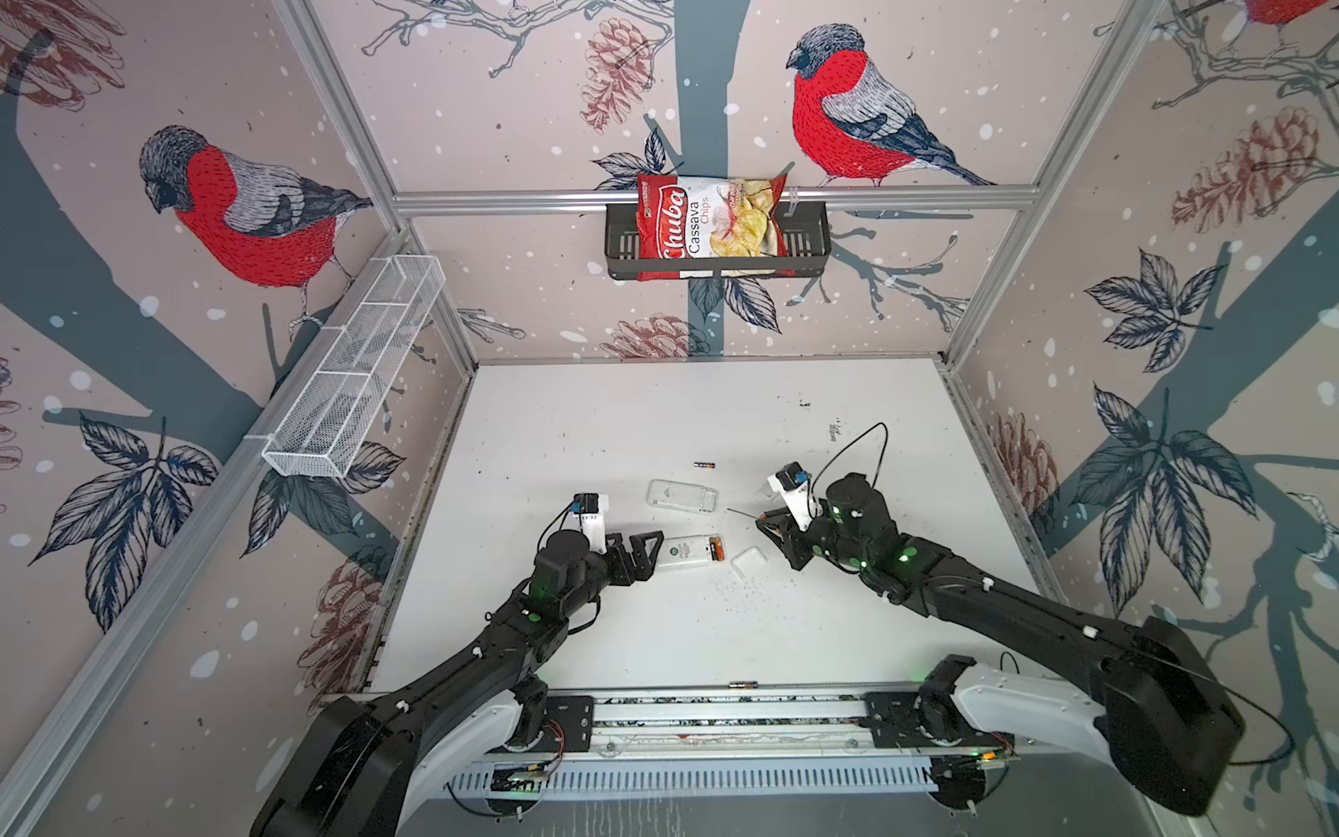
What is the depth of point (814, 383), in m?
1.194
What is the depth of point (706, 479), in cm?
102.1
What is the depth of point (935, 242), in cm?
104.9
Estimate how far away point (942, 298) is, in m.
1.155
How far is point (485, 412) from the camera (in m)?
1.148
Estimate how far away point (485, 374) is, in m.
1.232
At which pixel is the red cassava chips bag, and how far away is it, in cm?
(678, 217), 88.3 cm
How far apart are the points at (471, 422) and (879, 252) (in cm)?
96.3
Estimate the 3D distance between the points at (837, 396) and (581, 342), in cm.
62.3
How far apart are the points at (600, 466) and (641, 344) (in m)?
0.346
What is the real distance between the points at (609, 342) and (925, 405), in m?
0.750
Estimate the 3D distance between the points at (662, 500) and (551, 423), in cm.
32.2
